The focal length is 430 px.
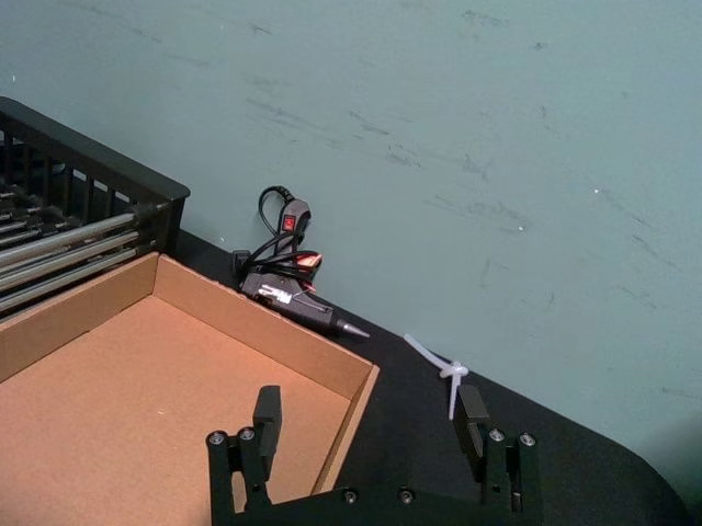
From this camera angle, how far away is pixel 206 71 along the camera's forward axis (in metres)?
0.402

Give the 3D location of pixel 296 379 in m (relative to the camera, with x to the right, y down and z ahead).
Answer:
(-0.044, 0.085, 0.333)

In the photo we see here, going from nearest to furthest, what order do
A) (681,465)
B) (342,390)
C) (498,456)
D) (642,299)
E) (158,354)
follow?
(498,456) → (158,354) → (342,390) → (642,299) → (681,465)

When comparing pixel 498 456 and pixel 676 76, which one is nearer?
pixel 498 456

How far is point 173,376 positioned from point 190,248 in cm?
18.5

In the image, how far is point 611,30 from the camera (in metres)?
0.298

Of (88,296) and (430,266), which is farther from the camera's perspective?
(430,266)

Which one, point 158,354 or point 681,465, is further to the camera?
point 681,465

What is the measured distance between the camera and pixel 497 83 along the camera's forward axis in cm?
33.1

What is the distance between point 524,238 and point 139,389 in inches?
12.37

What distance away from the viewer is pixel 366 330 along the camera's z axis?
426mm

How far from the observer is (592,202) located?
340mm

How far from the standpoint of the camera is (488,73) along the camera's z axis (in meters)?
0.330

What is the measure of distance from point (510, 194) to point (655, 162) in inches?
4.08

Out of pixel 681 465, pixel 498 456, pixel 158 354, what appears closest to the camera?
pixel 498 456

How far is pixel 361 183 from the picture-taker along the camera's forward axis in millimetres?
391

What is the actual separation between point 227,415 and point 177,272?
0.126m

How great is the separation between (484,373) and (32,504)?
0.357m

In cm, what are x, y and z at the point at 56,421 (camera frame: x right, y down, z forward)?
(-16.6, 8.5, 23.9)

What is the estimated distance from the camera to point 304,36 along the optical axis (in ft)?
1.191

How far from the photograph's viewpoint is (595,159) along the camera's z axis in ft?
1.080

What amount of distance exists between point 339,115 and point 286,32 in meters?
0.082

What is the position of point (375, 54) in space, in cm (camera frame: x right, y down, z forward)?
(1.8, -17.6, 35.0)
